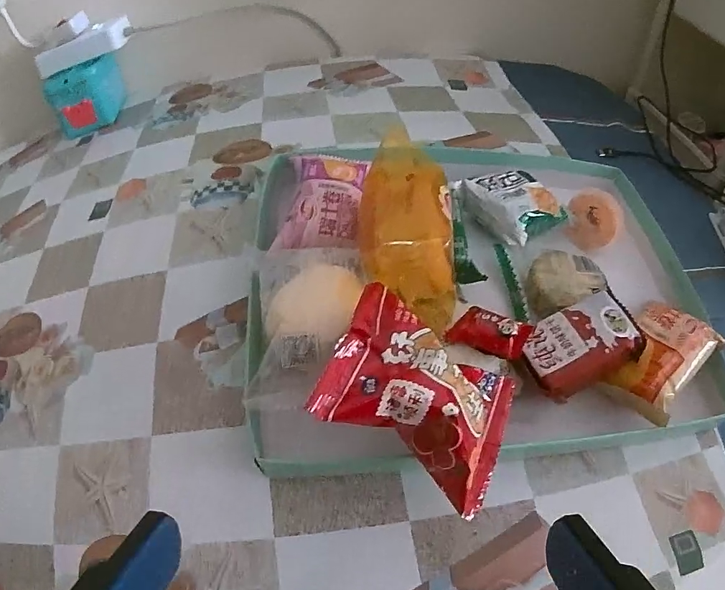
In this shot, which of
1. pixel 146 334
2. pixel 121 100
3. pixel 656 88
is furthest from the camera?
pixel 656 88

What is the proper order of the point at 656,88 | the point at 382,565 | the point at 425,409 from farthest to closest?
the point at 656,88
the point at 382,565
the point at 425,409

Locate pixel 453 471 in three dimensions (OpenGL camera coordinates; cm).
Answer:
(3.5, -6.6, -15.6)

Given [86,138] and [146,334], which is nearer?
[146,334]

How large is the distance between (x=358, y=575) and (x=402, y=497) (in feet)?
0.145

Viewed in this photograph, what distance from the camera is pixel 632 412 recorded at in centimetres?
21.8

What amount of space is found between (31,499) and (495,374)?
10.68 inches

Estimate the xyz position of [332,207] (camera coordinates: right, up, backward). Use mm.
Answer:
(-18, 54, -269)

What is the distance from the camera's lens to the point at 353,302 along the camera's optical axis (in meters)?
0.209

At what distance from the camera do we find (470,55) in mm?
530

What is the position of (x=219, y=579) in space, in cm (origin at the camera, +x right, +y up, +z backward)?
(-6.9, -13.1, -16.8)

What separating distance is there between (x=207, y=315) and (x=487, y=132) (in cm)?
30.6

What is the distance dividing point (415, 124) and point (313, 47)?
21.2cm

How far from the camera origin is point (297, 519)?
0.190 metres

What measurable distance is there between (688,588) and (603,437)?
109 millimetres

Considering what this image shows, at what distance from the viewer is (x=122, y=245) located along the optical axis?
0.307 metres

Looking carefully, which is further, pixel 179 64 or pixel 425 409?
pixel 179 64

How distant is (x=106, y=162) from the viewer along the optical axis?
38.6cm

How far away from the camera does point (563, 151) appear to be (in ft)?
1.275

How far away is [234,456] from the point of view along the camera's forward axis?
209 mm

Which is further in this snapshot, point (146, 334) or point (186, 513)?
point (146, 334)

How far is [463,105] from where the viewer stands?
1.422 ft

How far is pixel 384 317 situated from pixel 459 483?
2.90 inches
